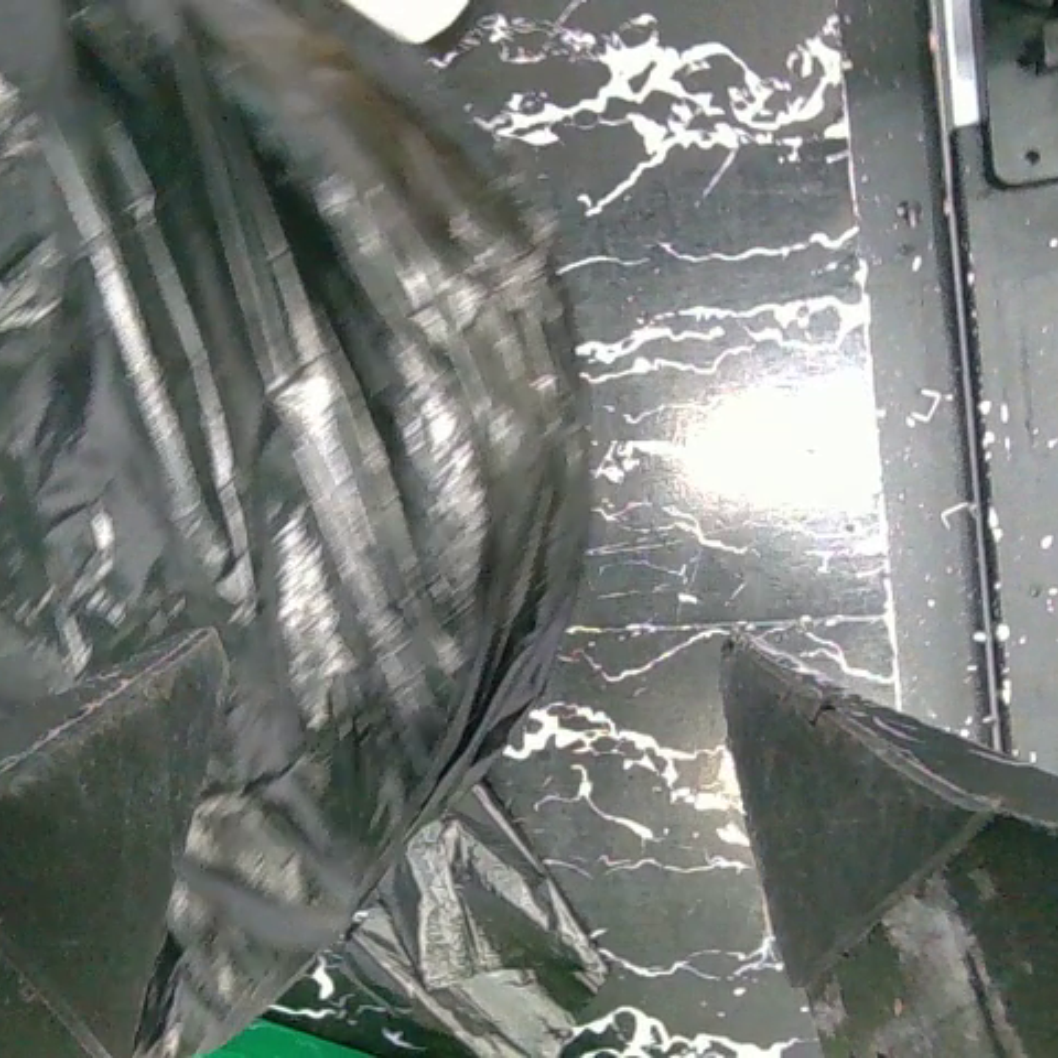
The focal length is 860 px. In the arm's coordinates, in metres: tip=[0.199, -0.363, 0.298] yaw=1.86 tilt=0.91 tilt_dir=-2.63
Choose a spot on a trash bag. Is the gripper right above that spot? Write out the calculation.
Trash bag: at (168, 340)
Spot straight below the gripper: (483, 641)
Gap right in the image ≈ -0.064 m
Gap up in the image ≈ 0.058 m
Image right, in the arm's axes = (cos(yaw), sin(yaw)) = (cos(1.86), sin(1.86)) = (-0.285, 0.958)
Image up, in the arm's axes = (-sin(yaw), cos(yaw)) = (-0.958, -0.285)
Move = gap right × image right + gap up × image up = -0.064 × (-0.285, 0.958) + 0.058 × (-0.958, -0.285) = (-0.037, -0.078) m
Goal = tip + move = (0.199, -0.363) + (-0.037, -0.078) = (0.162, -0.441) m
Length of the move = √((-0.037)² + (-0.078)²) = 0.086 m
Lined up (within 0.02 m)? 0.086 ≥ 0.02, so no
